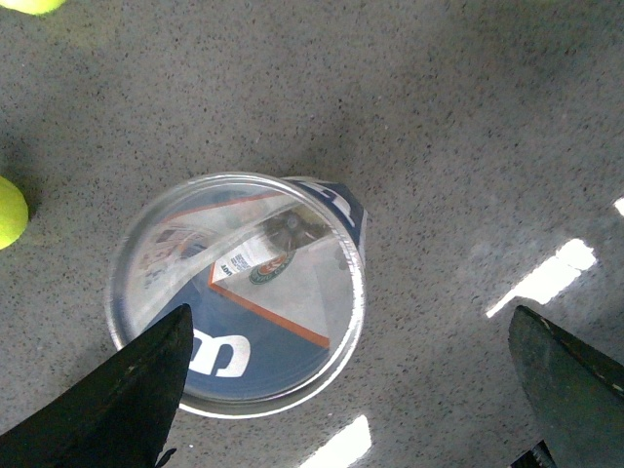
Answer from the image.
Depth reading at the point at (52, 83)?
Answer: 13 inches
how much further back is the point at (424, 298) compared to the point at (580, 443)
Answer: 10 inches
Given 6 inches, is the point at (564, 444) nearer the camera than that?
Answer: yes
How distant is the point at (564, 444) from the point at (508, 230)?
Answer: 10 inches
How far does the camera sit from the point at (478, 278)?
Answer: 12 inches
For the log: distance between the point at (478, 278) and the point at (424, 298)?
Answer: 2 inches
